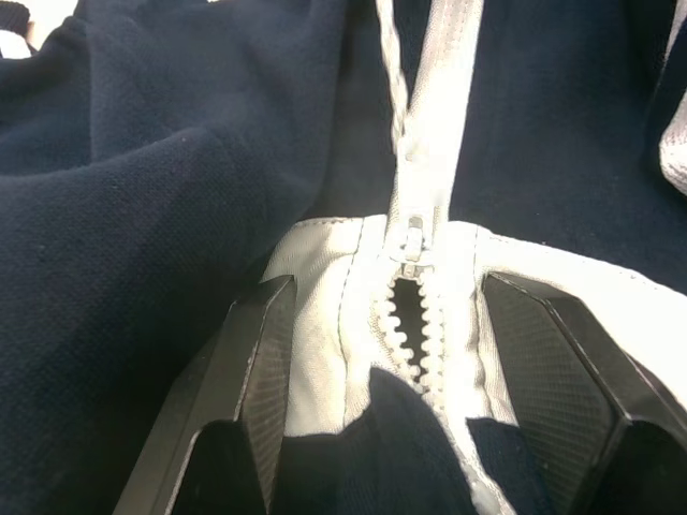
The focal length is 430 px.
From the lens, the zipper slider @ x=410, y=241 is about 0.10 m away.
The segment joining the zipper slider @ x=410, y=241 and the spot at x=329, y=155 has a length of 0.03 m.
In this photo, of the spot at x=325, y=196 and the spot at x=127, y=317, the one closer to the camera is the spot at x=127, y=317.
